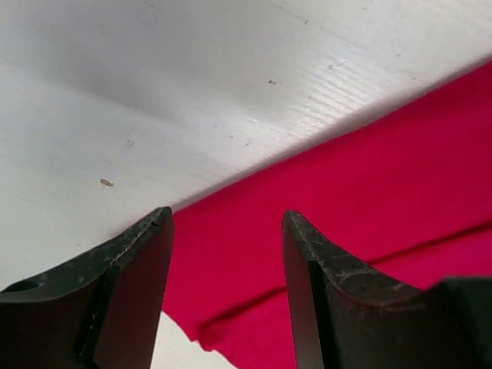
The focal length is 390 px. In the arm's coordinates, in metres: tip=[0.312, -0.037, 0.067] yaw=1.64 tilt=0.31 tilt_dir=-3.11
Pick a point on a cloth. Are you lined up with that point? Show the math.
Cloth: at (442, 190)
Going straight down, the gripper lands at: (228, 152)
Offset right in the image ≈ 0.111 m
Offset up in the image ≈ -0.022 m
Image right, in the arm's axes = (cos(yaw), sin(yaw)) = (cos(1.64), sin(1.64)) = (-0.069, 0.998)
Image up, in the arm's axes = (-sin(yaw), cos(yaw)) = (-0.998, -0.069)
Move = offset right × image right + offset up × image up = 0.111 × (-0.069, 0.998) + (-0.022) × (-0.998, -0.069) = (0.014, 0.112) m
Target = tip + move = (0.312, -0.037) + (0.014, 0.112) = (0.326, 0.075) m
Distance to move = √(0.014² + 0.112²) = 0.113 m
Lined up (within 0.02 m)? 0.113 ≥ 0.02, so no
